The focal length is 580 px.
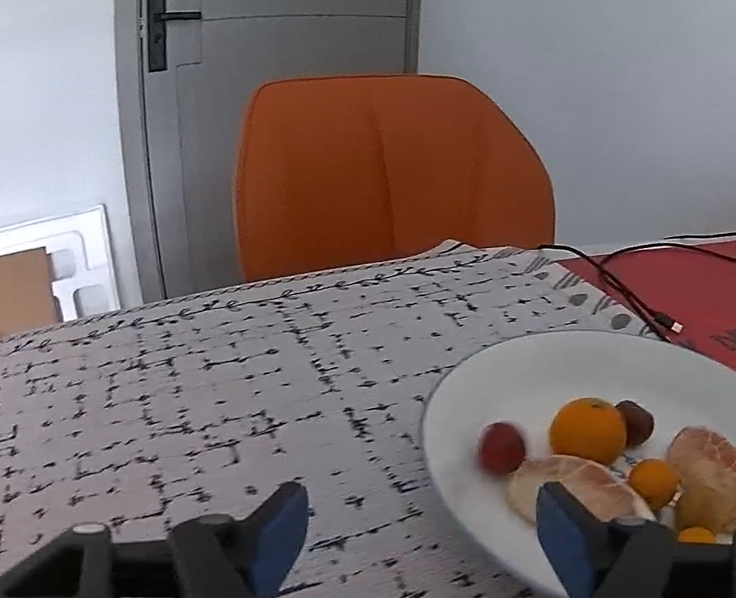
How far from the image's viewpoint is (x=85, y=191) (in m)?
1.46

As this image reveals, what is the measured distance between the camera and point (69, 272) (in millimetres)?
1492

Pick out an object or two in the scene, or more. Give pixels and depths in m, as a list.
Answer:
- white plate (702, 367): 0.293 m
- blurred red fruit (501, 448): 0.251 m
- orange chair (393, 174): 0.791 m

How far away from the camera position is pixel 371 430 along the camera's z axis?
11.86 inches

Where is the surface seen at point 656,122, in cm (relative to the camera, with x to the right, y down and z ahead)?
(51.0, -33.3, 91.3)

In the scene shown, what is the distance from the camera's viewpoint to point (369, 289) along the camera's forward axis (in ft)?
1.53

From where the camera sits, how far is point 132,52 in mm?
1353

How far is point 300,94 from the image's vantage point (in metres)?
0.71

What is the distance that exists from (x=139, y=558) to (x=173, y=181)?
1589 millimetres

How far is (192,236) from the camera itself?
1.62m

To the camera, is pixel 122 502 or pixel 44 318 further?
pixel 44 318

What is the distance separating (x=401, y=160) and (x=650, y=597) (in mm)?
763

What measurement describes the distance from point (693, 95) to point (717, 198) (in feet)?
0.60

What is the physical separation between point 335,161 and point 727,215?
631 mm

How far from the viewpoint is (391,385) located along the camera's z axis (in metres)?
0.34

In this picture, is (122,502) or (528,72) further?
(528,72)

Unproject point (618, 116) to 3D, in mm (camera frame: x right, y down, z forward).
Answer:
(471, -364, 998)

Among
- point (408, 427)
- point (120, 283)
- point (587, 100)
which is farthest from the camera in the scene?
point (120, 283)
